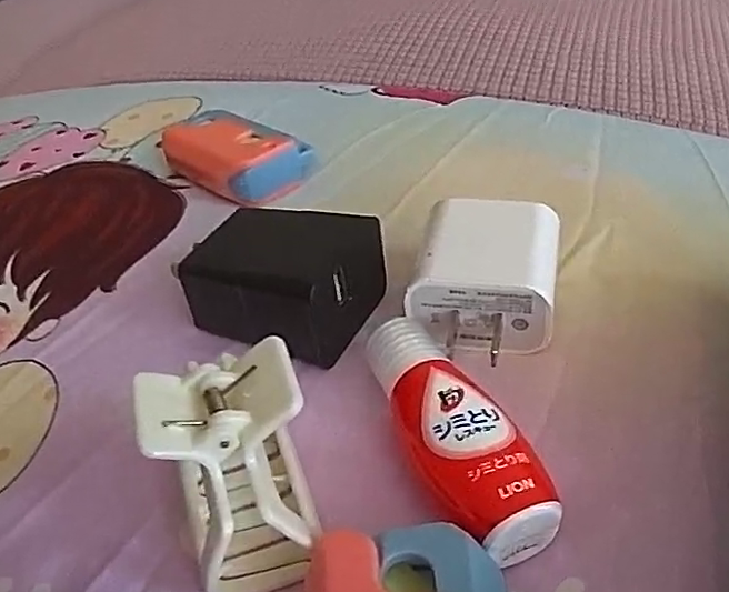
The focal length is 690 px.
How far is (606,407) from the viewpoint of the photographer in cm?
17.5

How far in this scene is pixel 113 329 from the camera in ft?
0.73

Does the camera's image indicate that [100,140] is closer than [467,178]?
No

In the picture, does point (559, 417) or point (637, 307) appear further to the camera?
point (637, 307)

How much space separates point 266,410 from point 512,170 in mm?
174

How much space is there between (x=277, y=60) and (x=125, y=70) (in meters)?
0.13

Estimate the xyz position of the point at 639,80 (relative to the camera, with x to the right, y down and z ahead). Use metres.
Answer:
(0.156, -0.133, 0.368)

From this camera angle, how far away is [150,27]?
0.57 meters

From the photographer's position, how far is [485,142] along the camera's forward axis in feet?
0.96

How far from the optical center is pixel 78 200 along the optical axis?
0.30 meters

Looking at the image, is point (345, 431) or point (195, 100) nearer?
point (345, 431)

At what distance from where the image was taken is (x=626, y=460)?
0.529 ft

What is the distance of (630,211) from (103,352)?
0.19m

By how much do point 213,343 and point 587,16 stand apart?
1.255 feet

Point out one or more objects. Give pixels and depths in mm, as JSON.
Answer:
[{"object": "cream clip", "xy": [237, 467], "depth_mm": 137}, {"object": "black charger", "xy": [287, 282], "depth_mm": 188}, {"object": "small orange-blue case", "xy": [242, 154], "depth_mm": 273}, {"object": "white charger", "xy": [487, 277], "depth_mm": 188}, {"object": "red bottle", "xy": [470, 455], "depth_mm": 148}]

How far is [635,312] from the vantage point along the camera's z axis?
7.94 inches

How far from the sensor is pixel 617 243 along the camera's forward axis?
0.23 meters

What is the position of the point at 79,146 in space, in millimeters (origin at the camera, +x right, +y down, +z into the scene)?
(-157, -88, 351)
